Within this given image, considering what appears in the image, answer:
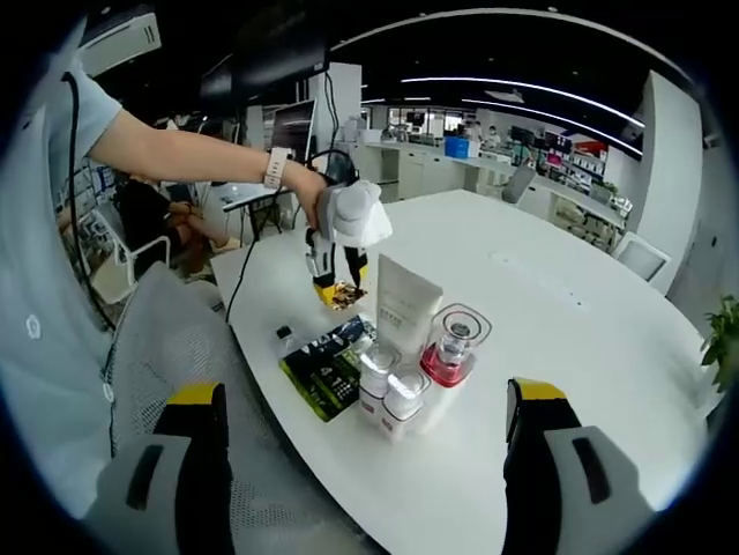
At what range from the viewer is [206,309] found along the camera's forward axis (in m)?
0.33

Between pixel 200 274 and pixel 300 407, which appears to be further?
pixel 200 274

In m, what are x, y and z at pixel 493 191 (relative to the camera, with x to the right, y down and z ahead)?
(1.428, -0.956, 2.337)

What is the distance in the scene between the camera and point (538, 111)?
326.7cm

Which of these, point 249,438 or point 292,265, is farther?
point 292,265

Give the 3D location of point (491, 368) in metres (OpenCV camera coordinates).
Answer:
(0.179, 0.131, 0.298)

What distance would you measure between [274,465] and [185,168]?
13.74 inches

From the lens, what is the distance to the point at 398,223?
712 millimetres

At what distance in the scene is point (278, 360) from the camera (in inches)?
12.35

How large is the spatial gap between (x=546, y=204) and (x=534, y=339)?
204.5 centimetres

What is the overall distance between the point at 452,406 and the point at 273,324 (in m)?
0.29

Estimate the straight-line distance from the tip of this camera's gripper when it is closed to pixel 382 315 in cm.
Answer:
7.6

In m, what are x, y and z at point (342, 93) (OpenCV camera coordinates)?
(-0.408, -3.178, 3.322)

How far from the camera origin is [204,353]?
26.2 cm

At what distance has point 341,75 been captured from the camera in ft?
10.46

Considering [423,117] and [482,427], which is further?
[423,117]

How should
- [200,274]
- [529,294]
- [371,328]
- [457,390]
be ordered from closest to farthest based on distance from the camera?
[457,390], [371,328], [529,294], [200,274]

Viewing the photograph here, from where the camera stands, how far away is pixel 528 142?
130.44 inches

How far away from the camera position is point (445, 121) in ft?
14.82

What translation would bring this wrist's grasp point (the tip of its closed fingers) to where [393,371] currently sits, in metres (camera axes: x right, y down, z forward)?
(0.010, 0.018, 0.050)

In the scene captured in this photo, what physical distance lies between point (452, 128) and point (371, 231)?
5.72 m

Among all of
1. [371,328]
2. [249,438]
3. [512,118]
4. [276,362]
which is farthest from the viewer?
[512,118]

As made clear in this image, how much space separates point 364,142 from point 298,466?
12.233ft

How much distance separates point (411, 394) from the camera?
16.2cm

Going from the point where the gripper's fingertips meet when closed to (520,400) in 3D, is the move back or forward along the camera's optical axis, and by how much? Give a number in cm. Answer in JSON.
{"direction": "back", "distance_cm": 5.3}

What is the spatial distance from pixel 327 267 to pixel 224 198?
1.519ft

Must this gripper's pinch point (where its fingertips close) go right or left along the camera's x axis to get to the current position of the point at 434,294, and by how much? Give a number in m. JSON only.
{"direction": "right", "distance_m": 0.034}
